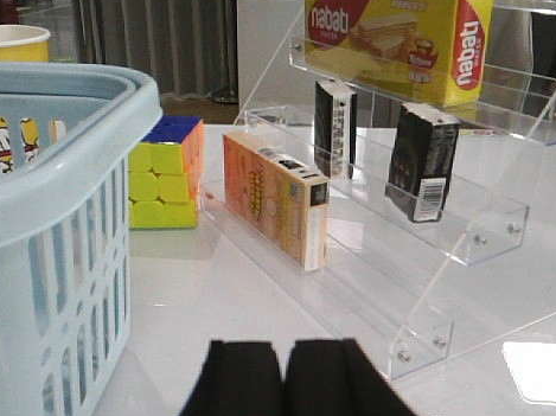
To move the tissue closer to the middle of the picture, which way would it have to go, right or left?
A) right
B) left

B) left

Once the image is turned upside down by a half-turn rotation, is the tissue on the left or right of the colour cube at (166,174)?
A) right
B) left

B) left

Scanning this image left to right, as in English, would you reach the colour cube at (166,174) before or after the centre?
A) before
B) after

A) before

If a hand at the photo's centre retreats from the yellow nabati box at (395,25), does it go left or right?
A) left
B) right

A) left

